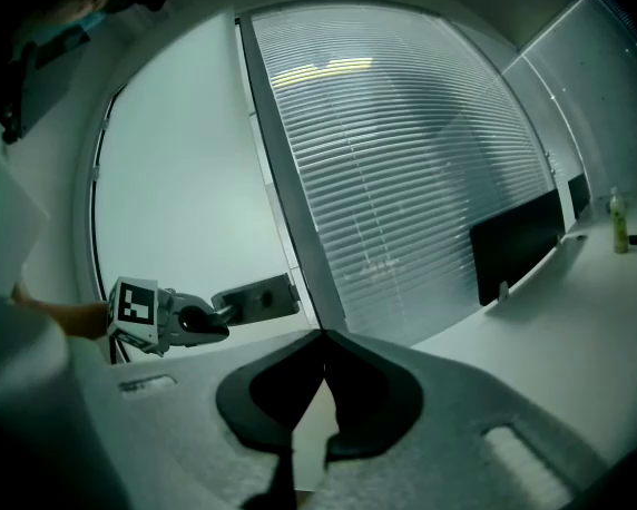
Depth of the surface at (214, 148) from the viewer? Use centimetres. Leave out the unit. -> 35.9
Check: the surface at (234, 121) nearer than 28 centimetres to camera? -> no
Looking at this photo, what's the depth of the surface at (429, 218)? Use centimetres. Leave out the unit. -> 36.8
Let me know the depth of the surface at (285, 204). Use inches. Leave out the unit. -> 13.8
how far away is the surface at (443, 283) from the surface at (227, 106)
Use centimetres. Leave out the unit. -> 77.9
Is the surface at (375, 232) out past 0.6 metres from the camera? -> no
